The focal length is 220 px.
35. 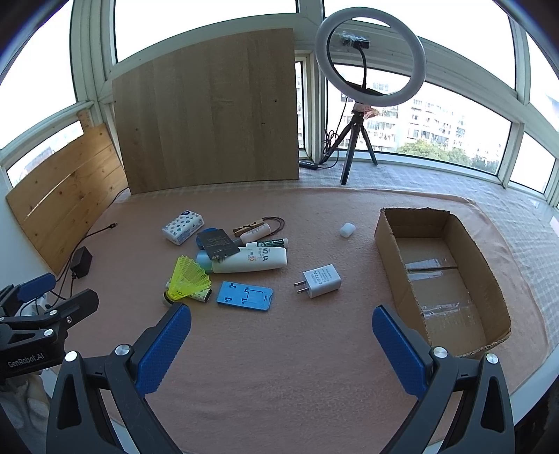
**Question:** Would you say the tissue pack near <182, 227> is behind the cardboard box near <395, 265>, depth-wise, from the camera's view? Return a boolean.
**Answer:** True

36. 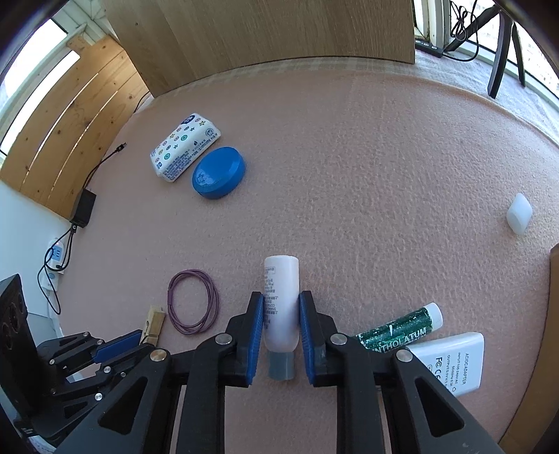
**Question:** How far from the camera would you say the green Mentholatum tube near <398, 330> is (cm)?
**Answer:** 9.2

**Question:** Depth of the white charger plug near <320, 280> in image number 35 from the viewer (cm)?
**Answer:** 28.8

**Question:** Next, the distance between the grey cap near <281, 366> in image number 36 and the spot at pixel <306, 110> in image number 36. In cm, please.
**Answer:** 21.2

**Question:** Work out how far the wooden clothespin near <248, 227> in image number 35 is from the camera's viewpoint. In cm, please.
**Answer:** 39.3

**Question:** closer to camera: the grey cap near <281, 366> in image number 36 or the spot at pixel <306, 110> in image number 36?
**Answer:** grey cap near <281, 366> in image number 36

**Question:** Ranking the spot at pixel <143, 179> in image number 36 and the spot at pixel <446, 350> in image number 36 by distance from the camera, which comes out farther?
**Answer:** spot at pixel <143, 179> in image number 36

